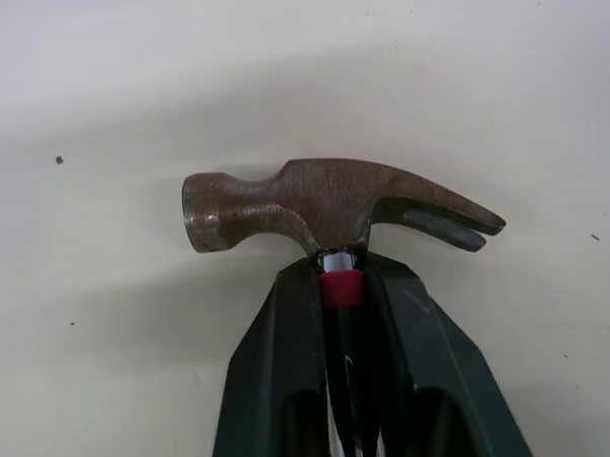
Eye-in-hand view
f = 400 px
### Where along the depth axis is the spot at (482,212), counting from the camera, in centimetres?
9.3 centimetres

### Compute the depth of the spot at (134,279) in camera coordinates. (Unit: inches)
4.0 inches

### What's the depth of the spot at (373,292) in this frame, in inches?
3.1 inches

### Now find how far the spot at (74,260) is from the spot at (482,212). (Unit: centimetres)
10.4 centimetres

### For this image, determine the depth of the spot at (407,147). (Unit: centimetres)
11.4 centimetres

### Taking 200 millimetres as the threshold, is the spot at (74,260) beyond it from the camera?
no

